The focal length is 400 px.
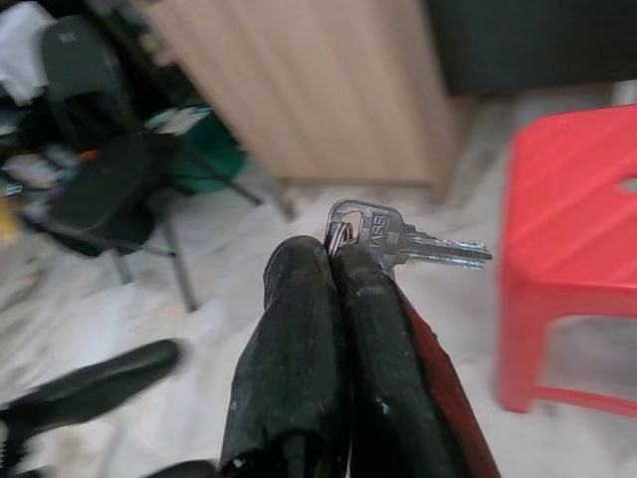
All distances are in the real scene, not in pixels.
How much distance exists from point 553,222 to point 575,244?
36 millimetres

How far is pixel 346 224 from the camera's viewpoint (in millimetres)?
109

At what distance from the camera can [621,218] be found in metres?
0.426

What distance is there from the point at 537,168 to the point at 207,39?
790 mm

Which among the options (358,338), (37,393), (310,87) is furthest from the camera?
(310,87)

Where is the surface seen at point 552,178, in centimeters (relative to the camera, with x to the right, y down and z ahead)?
(29.2, -6.9, 49.2)

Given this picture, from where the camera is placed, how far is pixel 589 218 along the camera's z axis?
441 millimetres

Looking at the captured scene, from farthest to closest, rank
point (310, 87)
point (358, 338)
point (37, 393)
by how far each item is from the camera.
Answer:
point (310, 87) > point (37, 393) > point (358, 338)

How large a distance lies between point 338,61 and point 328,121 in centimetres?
18.9

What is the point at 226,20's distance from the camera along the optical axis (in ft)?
2.885

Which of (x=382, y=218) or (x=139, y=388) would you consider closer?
(x=382, y=218)

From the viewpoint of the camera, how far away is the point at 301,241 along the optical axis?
0.300ft

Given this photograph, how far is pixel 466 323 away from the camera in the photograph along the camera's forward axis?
0.887m

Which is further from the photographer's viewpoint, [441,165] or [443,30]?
[441,165]

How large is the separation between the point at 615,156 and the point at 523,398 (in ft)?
1.517

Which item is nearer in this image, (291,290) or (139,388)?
(291,290)

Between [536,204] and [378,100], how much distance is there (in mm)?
502

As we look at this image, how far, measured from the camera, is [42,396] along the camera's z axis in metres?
0.182

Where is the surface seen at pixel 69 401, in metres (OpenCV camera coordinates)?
(-0.112, 0.076, 0.183)

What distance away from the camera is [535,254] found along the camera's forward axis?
17.50 inches

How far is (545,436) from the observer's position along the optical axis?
2.404 ft

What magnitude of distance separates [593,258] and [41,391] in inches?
18.78

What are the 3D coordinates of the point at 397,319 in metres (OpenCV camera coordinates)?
(0.013, 0.013, 0.064)
